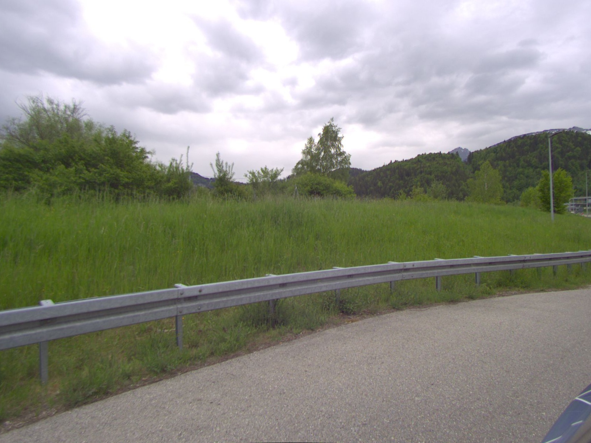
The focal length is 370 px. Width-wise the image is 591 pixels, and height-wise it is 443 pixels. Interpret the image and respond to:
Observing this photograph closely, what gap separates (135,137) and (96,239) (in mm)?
10080

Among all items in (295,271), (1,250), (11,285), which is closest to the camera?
(11,285)

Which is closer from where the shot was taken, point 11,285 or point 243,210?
point 11,285

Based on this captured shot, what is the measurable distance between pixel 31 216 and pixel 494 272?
963 centimetres

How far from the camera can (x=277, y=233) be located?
29.0 feet

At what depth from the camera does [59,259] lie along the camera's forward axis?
19.6 feet

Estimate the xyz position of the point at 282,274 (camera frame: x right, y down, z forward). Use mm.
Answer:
(-277, 1055, 7646)

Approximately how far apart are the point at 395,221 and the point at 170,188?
28.9 ft

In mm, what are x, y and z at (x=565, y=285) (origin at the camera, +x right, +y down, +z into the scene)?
(6253, 1419, 8559)

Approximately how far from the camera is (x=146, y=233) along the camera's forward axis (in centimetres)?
731

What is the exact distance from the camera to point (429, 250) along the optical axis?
10.5 m

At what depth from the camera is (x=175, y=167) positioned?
47.4 ft

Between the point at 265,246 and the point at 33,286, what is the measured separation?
4.46 meters

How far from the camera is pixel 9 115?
38.9 feet

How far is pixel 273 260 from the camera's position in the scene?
26.7ft

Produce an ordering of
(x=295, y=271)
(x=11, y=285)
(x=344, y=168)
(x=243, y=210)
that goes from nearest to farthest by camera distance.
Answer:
(x=11, y=285)
(x=295, y=271)
(x=243, y=210)
(x=344, y=168)

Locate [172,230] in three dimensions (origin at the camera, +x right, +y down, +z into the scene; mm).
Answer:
(-2788, 203, 8280)

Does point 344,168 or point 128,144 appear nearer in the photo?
point 128,144

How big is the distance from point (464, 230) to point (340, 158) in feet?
107

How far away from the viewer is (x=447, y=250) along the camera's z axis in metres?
10.8

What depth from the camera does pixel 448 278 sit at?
298 inches

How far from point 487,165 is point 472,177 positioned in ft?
9.31

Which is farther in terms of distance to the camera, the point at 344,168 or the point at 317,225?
the point at 344,168
